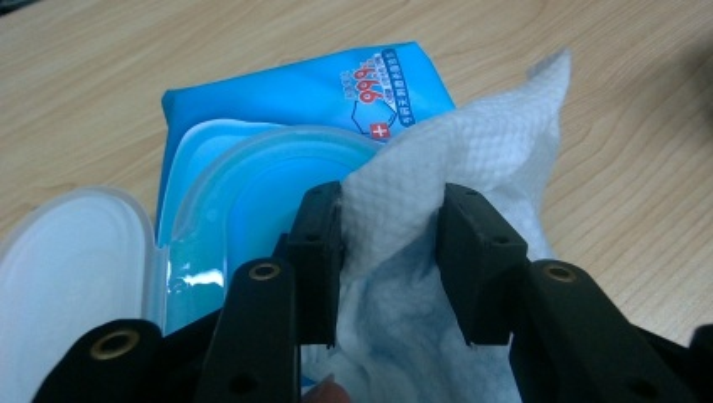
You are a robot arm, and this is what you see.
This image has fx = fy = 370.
**how far the spot at pixel x=216, y=303 from the wet wipe @ x=471, y=160
No need to be exact.**
approximately 3 in

**Say which is more distant from the camera: the blue pack @ x=337, y=93 or the wet wipe @ x=471, y=160.**
the blue pack

**Quick one: depth of the spot at pixel x=31, y=115? No need to be exact.**
approximately 9 in

